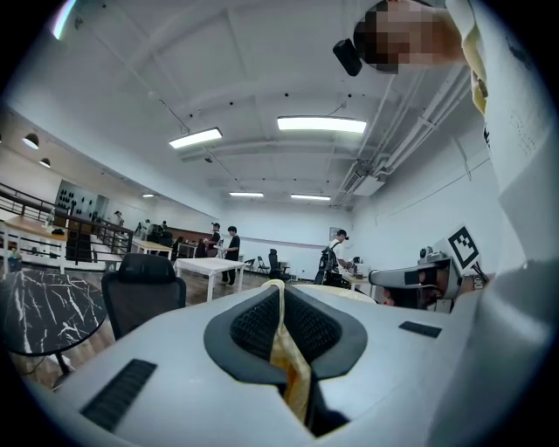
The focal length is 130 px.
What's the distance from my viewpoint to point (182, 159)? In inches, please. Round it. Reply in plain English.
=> The estimated depth of point (182, 159) from the camera is 142 inches.
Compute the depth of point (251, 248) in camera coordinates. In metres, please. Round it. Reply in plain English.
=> The estimated depth of point (251, 248) from the camera is 5.84 metres.
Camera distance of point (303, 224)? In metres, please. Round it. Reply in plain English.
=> The camera sees point (303, 224) at a depth of 5.73 metres.
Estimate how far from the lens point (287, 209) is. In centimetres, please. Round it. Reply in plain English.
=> Point (287, 209) appears at a camera distance of 593 centimetres.
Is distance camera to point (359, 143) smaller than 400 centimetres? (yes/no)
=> Yes
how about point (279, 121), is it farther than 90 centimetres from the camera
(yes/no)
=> Yes
